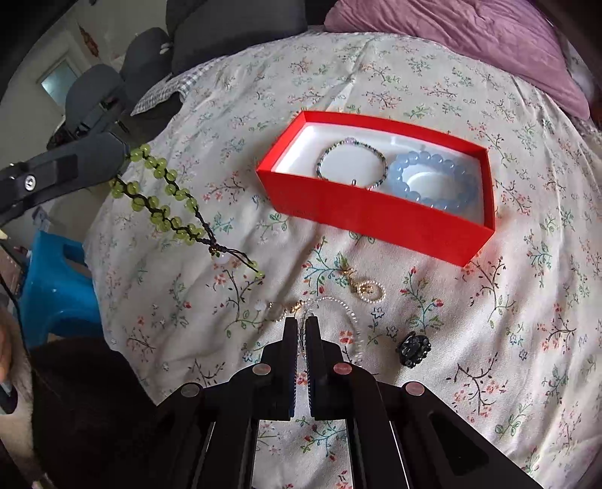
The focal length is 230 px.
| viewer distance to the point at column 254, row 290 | 0.191 m. |
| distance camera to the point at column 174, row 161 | 0.317 m. |
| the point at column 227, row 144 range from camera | 0.283 m. |
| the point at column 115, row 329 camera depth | 0.209 m. |
